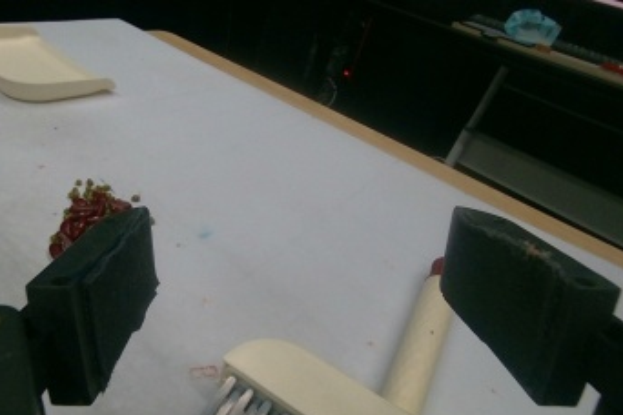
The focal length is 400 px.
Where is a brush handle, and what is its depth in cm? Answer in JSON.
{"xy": [410, 372], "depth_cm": 21.8}
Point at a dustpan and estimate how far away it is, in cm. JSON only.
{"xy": [2, 55], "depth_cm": 43.8}
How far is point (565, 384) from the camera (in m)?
0.07
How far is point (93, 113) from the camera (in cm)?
38.2
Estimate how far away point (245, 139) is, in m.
0.41
